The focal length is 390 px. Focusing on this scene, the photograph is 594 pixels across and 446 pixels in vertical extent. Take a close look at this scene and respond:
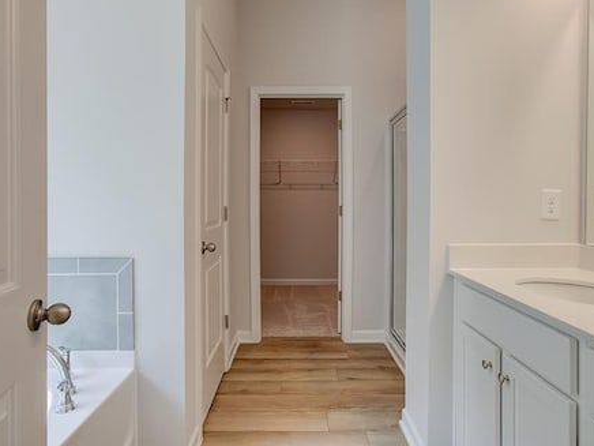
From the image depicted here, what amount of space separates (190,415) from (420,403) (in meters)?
1.01

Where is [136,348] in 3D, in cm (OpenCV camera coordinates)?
(-66, 51, 164)

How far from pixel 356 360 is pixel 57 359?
1.99 meters

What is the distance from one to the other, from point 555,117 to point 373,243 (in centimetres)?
172

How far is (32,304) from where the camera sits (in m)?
0.74

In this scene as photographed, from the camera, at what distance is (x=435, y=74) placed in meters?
1.59

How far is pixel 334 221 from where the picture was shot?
17.9ft

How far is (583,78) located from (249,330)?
8.69 feet

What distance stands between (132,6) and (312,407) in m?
2.12

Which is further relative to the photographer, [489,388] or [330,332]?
[330,332]

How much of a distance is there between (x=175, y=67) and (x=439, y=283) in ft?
4.60

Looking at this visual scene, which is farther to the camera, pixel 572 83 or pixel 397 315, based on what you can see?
pixel 397 315

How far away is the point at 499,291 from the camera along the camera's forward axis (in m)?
1.25

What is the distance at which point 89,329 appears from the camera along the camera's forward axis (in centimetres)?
162

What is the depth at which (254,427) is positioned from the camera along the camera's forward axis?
6.55ft

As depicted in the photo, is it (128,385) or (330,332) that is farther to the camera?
(330,332)

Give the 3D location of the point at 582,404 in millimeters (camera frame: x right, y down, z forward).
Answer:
(669, 423, 939)

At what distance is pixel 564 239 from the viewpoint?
1645mm

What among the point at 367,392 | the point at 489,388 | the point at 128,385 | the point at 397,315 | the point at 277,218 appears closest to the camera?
the point at 489,388

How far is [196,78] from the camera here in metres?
1.76

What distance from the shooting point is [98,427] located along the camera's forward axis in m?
1.36

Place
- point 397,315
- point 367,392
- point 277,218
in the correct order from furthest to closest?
point 277,218
point 397,315
point 367,392

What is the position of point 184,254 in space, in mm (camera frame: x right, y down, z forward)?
(-465, 126, 1626)
